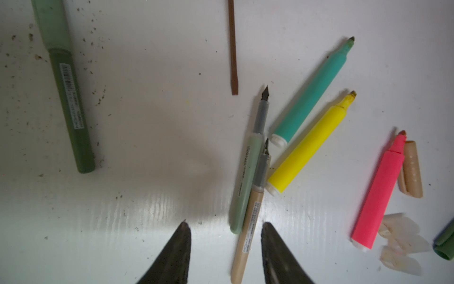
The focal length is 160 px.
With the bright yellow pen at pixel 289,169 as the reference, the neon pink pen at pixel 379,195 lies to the right in the picture.
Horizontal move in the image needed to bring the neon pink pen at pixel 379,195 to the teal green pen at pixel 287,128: left.
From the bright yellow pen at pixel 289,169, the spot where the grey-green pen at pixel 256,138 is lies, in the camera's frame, 2.9 cm to the left, 2.5 cm up and 0.3 cm back.
